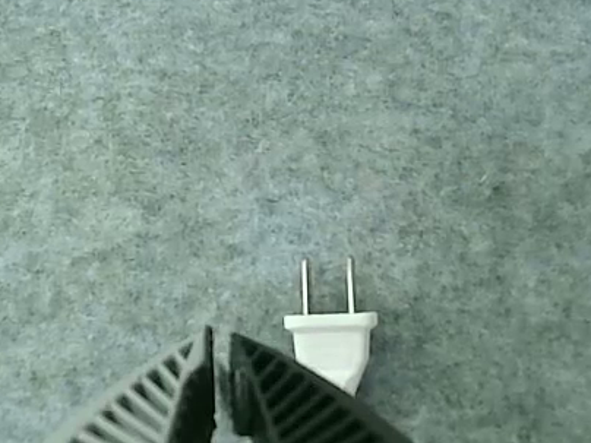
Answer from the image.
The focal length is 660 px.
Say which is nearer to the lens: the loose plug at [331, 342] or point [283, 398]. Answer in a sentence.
Point [283, 398] is in front.
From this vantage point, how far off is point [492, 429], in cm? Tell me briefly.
16.8 cm, roughly.
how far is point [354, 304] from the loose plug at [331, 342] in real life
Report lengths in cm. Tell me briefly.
Best guess: 1.9 cm.
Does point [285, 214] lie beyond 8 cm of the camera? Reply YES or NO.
YES
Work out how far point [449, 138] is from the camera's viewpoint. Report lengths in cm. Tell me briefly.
19.6 cm or so.
